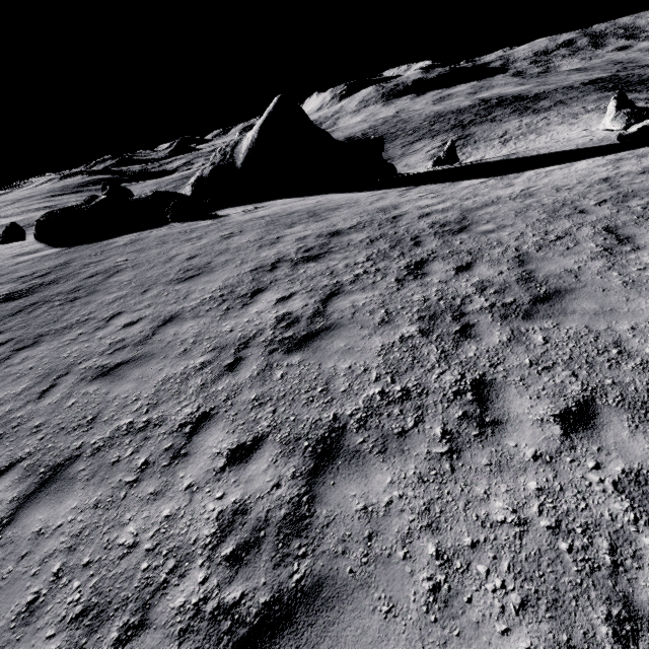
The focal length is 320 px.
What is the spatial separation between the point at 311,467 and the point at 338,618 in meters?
1.45

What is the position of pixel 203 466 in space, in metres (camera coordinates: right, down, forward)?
(-1.62, 1.90, 4.34)

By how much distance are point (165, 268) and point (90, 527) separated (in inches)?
357

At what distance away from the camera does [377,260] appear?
8477mm

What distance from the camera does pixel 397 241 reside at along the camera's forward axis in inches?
364

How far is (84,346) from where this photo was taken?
7.89 m

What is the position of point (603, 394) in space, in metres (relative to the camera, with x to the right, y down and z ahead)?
(3.38, 0.85, 3.92)

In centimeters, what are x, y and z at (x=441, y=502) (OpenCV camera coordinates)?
(121, 183, 334)

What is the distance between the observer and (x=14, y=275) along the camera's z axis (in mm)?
14695

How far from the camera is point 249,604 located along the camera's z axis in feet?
9.78

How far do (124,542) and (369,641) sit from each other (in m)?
2.90

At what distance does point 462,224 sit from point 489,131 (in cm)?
5029

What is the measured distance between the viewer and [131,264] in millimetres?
12586

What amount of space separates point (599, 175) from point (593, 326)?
8282mm

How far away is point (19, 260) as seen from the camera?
16.9m

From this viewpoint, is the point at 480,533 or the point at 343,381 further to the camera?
the point at 343,381

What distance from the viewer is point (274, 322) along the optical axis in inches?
273

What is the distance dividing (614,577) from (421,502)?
5.05ft

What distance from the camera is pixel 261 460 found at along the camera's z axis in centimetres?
422

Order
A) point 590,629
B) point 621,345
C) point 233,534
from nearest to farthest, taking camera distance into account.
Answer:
point 590,629 → point 233,534 → point 621,345

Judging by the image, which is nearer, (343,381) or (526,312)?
(343,381)

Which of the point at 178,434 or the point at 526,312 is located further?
the point at 526,312

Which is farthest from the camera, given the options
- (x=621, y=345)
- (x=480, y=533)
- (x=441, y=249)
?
(x=441, y=249)
